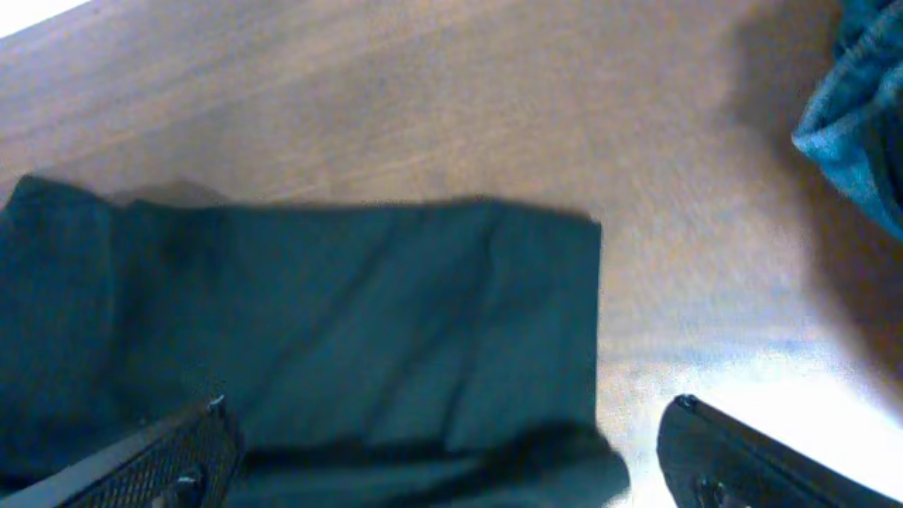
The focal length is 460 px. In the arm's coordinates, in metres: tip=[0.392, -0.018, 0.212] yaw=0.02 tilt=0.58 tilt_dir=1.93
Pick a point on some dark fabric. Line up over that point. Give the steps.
Dark fabric: pixel (384, 326)
Where the gripper would land: (518, 341)
Error right in the picture ≈ -0.095 m
Error up in the picture ≈ 0.009 m
Picture right, in the arm's axes = (cos(yaw), sin(yaw)) = (cos(0.02), sin(0.02)) = (1.000, 0.020)
Picture up, in the arm's axes = (-sin(yaw), cos(yaw)) = (-0.020, 1.000)
Move = error right · picture right + error up · picture up = -0.095 · (1.000, 0.020) + 0.009 · (-0.020, 1.000) = (-0.095, 0.007) m
Target = tip + move = (0.392, -0.018) + (-0.095, 0.007) = (0.297, -0.011) m
Length of the move = √((-0.095)² + 0.007²) = 0.095 m
Lined up to begin with (within 0.02 m)? 0.095 ≥ 0.02, so no
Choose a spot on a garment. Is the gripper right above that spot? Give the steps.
Garment: pixel (848, 134)
Where the gripper would land: (518, 341)
Error right in the picture ≈ 0.175 m
Error up in the picture ≈ 0.113 m
Picture right, in the arm's axes = (cos(yaw), sin(yaw)) = (cos(0.02), sin(0.02)) = (1.000, 0.020)
Picture up, in the arm's axes = (-sin(yaw), cos(yaw)) = (-0.020, 1.000)
Move = error right · picture right + error up · picture up = 0.175 · (1.000, 0.020) + 0.113 · (-0.020, 1.000) = (0.173, 0.117) m
Target = tip + move = (0.392, -0.018) + (0.173, 0.117) = (0.565, 0.099) m
Length of the move = √(0.173² + 0.117²) = 0.209 m
Lined up (within 0.02 m)? 0.209 ≥ 0.02, so no
